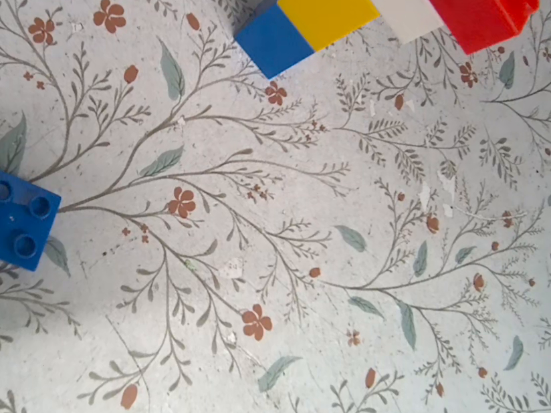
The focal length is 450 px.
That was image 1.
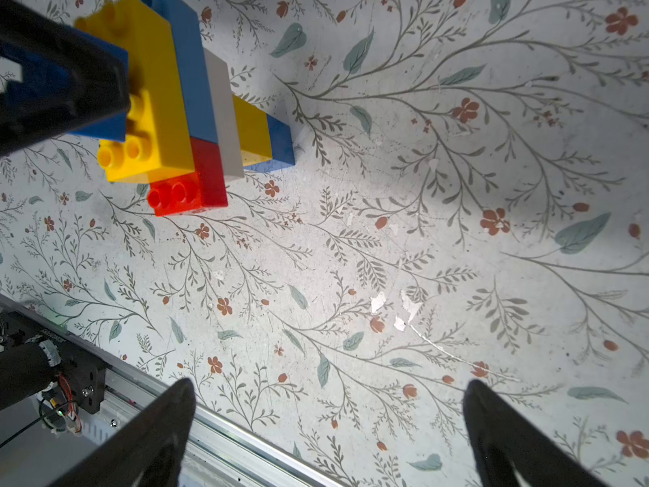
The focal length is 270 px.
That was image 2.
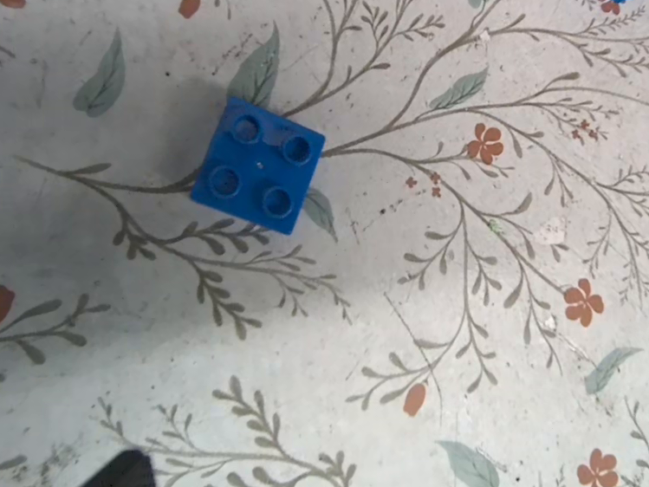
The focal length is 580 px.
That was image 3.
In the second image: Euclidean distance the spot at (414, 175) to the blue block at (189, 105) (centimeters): 15.3
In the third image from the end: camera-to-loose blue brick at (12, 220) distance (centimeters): 15.7
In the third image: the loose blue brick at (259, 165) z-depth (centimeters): 18.1
